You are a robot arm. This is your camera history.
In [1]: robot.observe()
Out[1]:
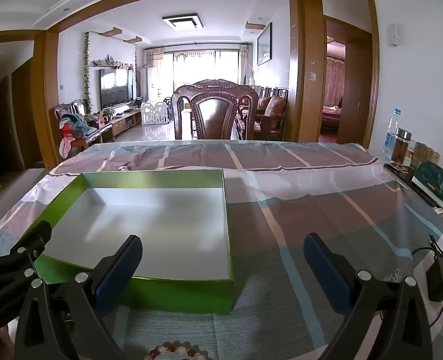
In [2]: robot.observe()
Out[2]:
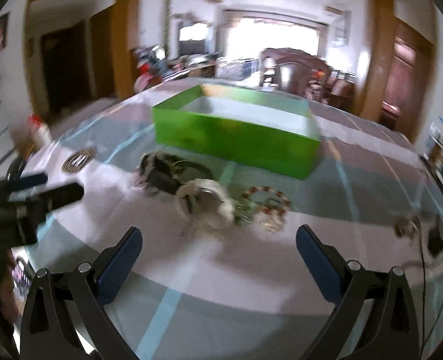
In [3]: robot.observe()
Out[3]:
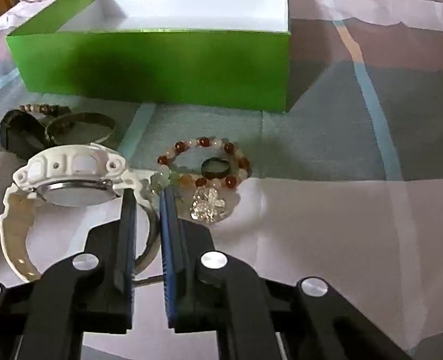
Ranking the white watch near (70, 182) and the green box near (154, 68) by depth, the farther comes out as the green box.
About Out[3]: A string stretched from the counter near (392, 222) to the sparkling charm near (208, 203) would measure 0.13 m.
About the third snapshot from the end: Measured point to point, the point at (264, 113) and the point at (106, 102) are 3.44 m apart.
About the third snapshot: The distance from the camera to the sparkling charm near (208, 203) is 0.21 m.
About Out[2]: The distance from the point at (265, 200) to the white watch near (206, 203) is 0.08 m.
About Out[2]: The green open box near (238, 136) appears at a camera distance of 0.26 m.
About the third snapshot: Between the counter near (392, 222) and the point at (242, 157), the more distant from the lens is the point at (242, 157).
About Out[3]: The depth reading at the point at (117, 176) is 0.12 m.
